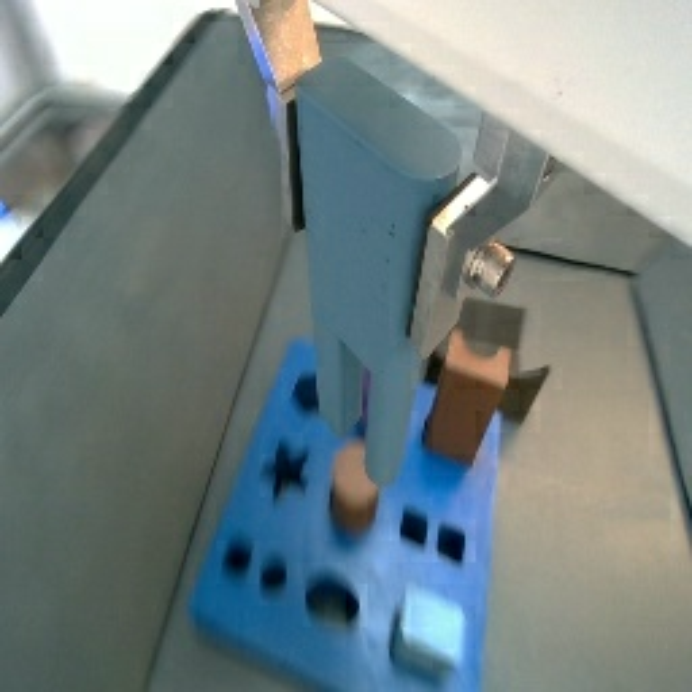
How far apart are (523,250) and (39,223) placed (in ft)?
1.953

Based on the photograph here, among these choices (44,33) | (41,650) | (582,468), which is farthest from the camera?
(44,33)

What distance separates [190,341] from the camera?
1.481 ft

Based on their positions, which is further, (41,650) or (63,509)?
(63,509)

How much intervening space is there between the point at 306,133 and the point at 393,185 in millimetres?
34

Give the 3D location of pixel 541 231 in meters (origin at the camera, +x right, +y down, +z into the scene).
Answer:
(0.299, -0.130, 0.617)

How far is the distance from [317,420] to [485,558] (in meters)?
0.177

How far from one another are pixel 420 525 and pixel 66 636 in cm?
28.9

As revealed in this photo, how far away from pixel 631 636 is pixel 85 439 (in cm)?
49.3

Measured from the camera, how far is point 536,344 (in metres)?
0.538

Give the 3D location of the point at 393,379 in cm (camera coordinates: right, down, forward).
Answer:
(2.2, 0.9, 17.0)

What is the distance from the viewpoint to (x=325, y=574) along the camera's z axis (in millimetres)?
350

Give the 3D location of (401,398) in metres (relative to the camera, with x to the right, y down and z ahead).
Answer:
(0.027, 0.016, 0.180)

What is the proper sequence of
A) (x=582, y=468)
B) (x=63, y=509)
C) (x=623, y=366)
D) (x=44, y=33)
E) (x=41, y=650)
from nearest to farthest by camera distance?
(x=41, y=650) → (x=63, y=509) → (x=582, y=468) → (x=623, y=366) → (x=44, y=33)

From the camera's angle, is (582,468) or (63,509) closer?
(63,509)

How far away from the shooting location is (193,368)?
17.59 inches

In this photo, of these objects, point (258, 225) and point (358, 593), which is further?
point (258, 225)

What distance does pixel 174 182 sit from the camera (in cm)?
47.8

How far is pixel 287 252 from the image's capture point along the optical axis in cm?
61.0

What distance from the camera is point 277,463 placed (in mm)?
399

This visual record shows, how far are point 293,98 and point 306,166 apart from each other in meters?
0.016

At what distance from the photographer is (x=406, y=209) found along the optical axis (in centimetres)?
11.6

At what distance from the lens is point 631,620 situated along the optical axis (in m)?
0.383
